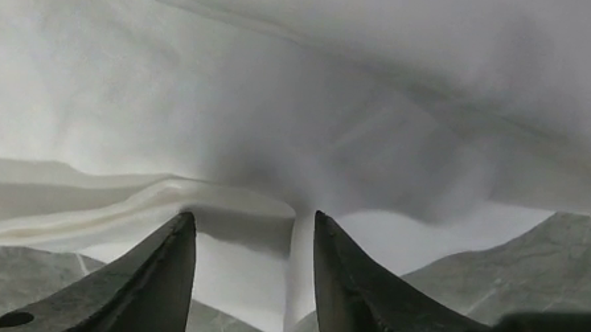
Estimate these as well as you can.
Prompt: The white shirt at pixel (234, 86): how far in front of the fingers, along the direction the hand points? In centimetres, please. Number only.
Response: 1.8

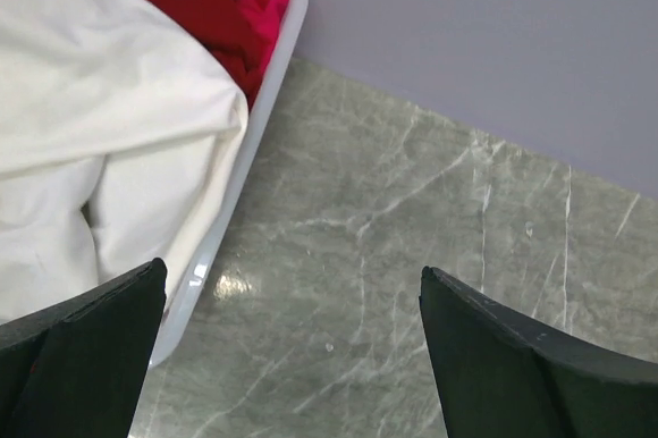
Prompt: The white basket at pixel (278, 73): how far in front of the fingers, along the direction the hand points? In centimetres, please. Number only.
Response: 23.3

